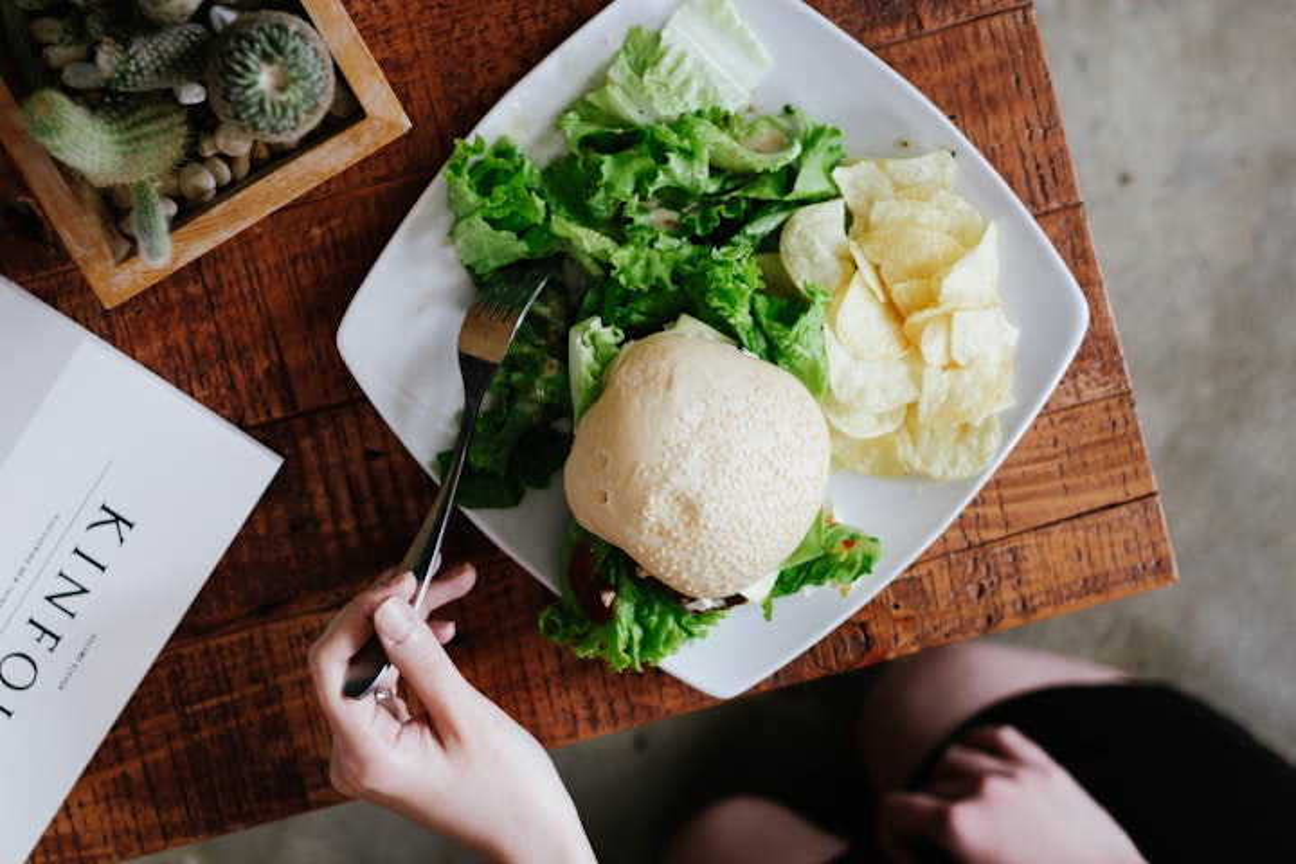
Distance of the hamburger bun from the lens? Measure in centimeters. Leave out the unit. Answer: 62.3
distance camera the pile of potato chips
Measure in centimeters. Leave out the unit. Answer: 66.7
I'm checking: the spot at pixel (805,647) further than 200cm from the camera? True or false? Answer: False
How far is it from the silver fork at (477,377) over to the pile of potato chips at (906,317)? Measure in centimeters. Leave out the unit. Answer: 16.7
Report the depth value at the silver fork. Measure in centimeters. Leave out the unit. Answer: 66.0
How far does the camera sit from the fork handle at (418,560)? Measure in centimeters. Leave out the unit. Answer: 65.3
So how far away from us is the spot at pixel (472,510) in this picture? Measure in centimeters. Leave out the unit. Answer: 67.9
